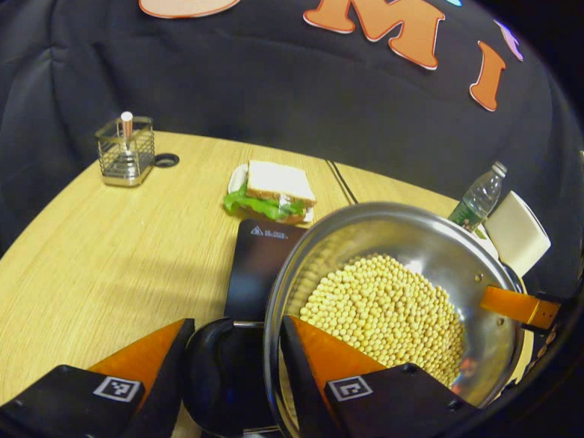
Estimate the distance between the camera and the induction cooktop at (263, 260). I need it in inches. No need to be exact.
9
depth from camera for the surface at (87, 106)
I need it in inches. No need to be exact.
16
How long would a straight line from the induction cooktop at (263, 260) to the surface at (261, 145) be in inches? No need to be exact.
18
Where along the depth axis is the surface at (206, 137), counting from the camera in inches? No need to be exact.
21
